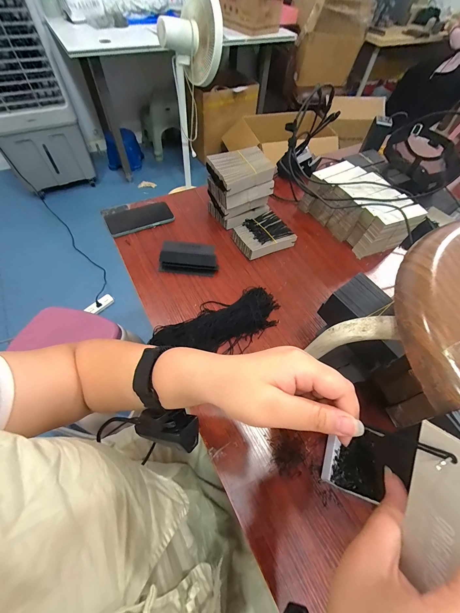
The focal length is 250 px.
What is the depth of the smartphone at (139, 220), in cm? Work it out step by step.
Edges: (106, 226), (169, 208)
Actual span across the view ≈ 16.7 cm
Span in pixels = √((169 − 106)² + (226 − 208)²) = 66 px
Distance from the camera = focal length × actual span ÷ span in pixels = 250 × 16.7 ÷ 66 = 63.3 cm
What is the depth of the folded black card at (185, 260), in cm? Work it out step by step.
Edges: (159, 256), (217, 261)
Actual span across the view ≈ 13.5 cm
Span in pixels = √((217 − 159)² + (261 − 256)²) = 58 px
Distance from the camera = focal length × actual span ÷ span in pixels = 250 × 13.5 ÷ 58 = 58.2 cm
